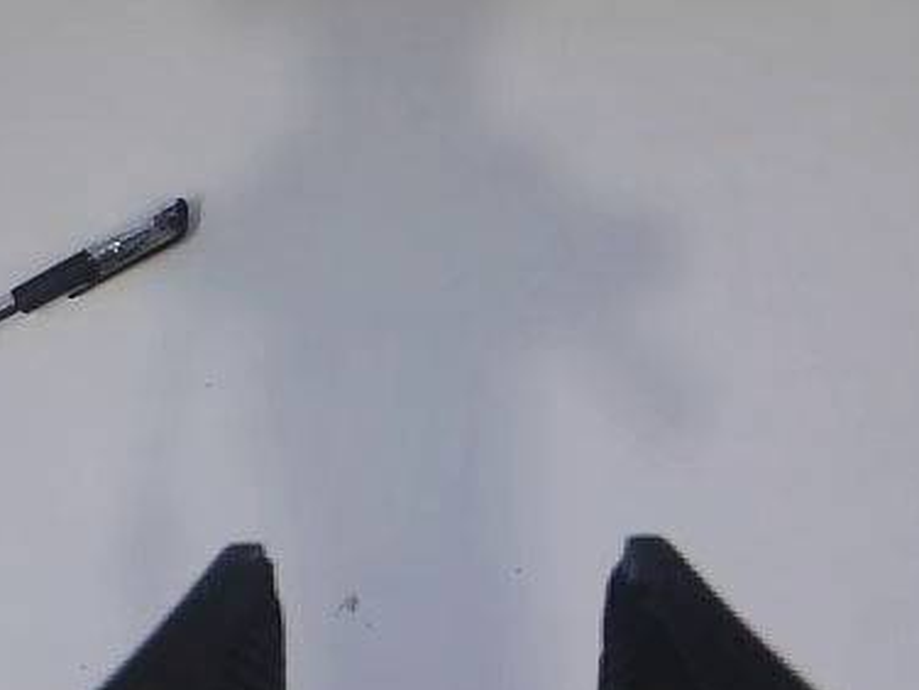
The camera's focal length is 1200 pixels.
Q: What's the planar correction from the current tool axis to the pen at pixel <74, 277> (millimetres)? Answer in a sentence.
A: To center the pen at pixel <74, 277> on the tool axis, the gripper moves 119 millimetres left and 85 millimetres down.
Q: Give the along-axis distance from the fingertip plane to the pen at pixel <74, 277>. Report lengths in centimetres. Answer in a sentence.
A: The forward offset of the pen at pixel <74, 277> from the gripper's fingertips along the approach axis is 29 centimetres.
